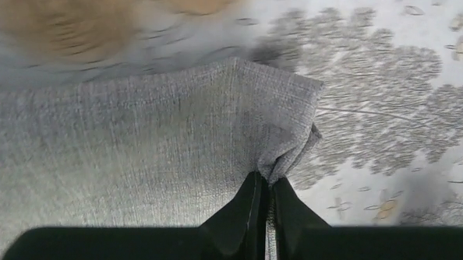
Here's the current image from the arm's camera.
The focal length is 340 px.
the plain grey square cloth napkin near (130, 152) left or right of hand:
left
